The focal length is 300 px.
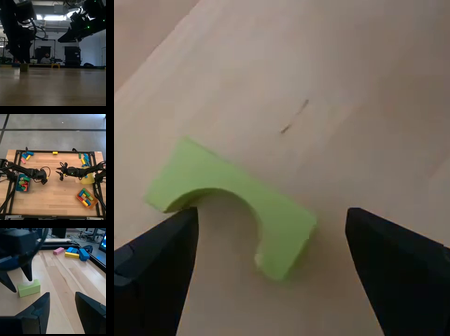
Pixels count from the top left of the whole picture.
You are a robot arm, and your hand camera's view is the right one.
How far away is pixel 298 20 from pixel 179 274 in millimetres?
130

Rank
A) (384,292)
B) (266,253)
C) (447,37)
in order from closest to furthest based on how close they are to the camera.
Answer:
(384,292)
(266,253)
(447,37)

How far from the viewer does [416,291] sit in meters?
0.074

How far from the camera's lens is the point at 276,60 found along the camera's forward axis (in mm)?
148

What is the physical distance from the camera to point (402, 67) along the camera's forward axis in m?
0.157

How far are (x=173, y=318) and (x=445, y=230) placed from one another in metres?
0.128

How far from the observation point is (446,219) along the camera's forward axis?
0.498ft

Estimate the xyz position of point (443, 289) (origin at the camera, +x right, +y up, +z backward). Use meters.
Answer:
(0.033, -0.025, -0.066)

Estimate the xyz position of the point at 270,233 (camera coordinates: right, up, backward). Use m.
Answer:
(-0.005, -0.024, -0.111)

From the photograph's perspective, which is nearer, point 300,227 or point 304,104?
point 300,227

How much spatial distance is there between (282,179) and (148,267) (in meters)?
0.089

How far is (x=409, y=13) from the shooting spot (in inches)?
6.31

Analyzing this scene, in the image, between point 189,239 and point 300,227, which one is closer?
point 189,239

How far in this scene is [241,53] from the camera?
0.480ft

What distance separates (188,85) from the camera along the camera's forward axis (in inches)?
5.56

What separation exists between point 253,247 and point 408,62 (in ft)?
0.383

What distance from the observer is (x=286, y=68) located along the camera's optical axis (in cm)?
14.9
